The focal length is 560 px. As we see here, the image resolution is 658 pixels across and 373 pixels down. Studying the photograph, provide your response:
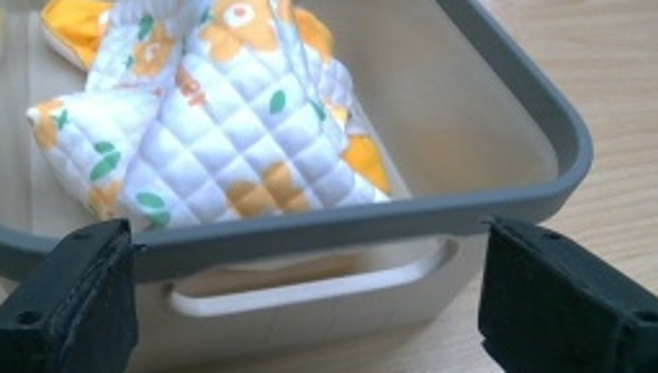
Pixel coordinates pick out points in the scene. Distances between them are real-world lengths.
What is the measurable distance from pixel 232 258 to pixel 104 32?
20.0 cm

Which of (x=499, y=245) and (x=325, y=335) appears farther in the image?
(x=325, y=335)

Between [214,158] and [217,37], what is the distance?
39 millimetres

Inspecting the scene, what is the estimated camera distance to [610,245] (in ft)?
0.961

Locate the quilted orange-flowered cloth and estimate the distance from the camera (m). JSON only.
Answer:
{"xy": [222, 109], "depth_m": 0.166}

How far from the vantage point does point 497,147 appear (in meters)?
0.226

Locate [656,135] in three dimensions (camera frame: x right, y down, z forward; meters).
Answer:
(0.197, -0.030, 0.371)

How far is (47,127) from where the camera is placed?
7.78 inches

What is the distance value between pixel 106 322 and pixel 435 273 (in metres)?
0.123

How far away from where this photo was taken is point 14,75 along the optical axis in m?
0.232

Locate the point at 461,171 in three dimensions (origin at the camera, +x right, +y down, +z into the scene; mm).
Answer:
(55, -6, 246)

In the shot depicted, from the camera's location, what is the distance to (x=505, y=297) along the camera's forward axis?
0.099 meters

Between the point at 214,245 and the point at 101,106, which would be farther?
the point at 101,106

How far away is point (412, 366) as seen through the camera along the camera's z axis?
0.722ft

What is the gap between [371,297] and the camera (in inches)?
7.26

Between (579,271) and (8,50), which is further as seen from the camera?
(8,50)

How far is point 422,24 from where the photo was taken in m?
0.265

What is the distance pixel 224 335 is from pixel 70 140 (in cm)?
9.2

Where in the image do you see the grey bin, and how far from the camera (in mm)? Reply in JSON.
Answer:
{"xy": [530, 109], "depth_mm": 211}
